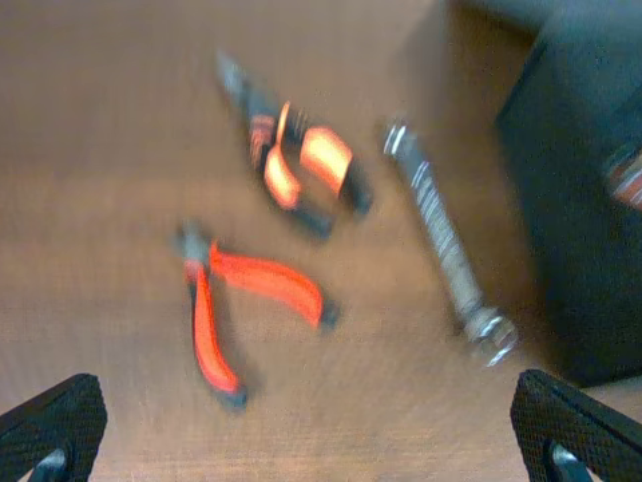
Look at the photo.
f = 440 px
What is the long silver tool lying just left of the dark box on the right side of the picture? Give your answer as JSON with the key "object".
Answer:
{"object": "wrench"}
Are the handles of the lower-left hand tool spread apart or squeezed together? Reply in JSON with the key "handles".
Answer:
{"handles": "spread apart"}
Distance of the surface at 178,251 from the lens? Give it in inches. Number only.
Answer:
10.2
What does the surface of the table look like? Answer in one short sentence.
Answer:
It is brown with a streaky, wood-like look.
